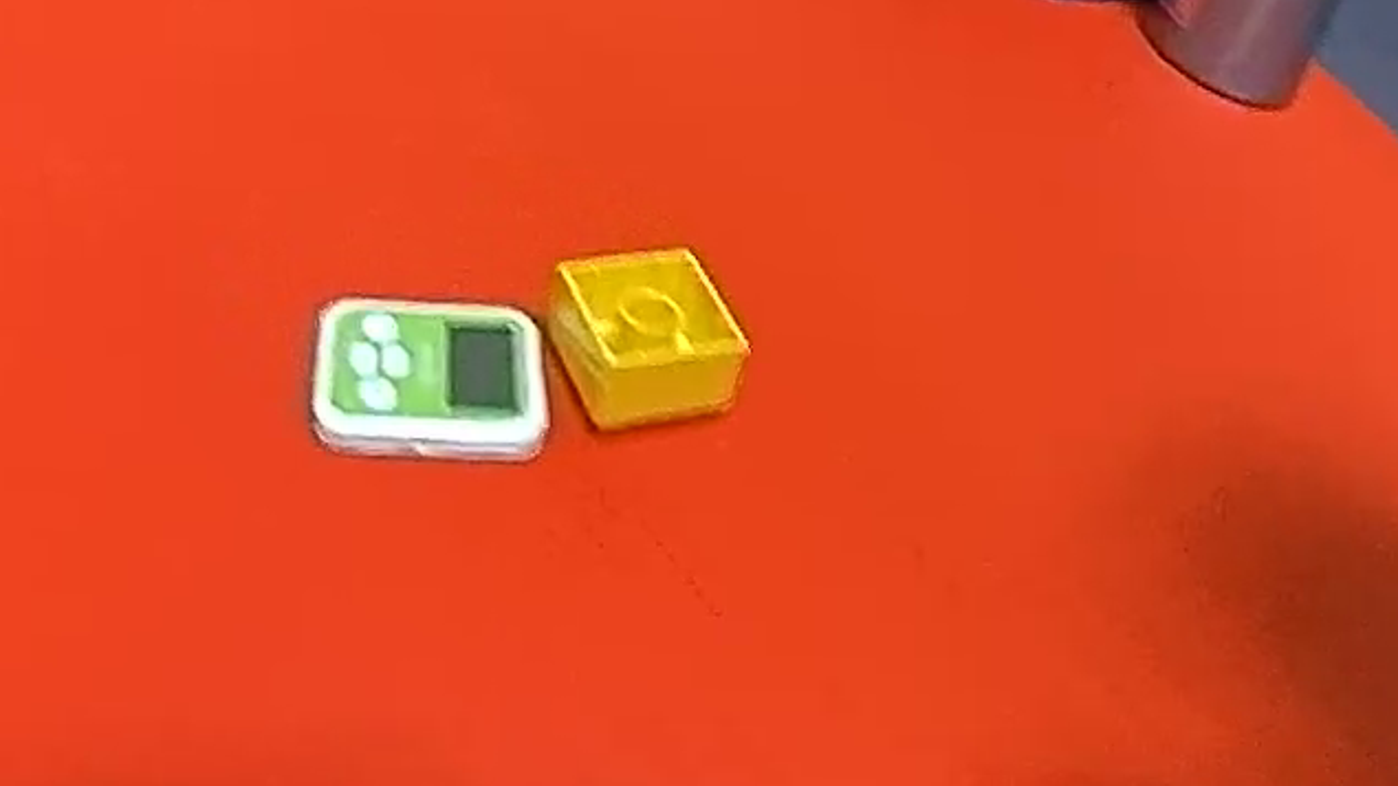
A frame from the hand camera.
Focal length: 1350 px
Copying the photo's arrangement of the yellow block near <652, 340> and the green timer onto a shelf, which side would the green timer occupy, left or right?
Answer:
left
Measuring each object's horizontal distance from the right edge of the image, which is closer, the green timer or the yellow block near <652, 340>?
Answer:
the yellow block
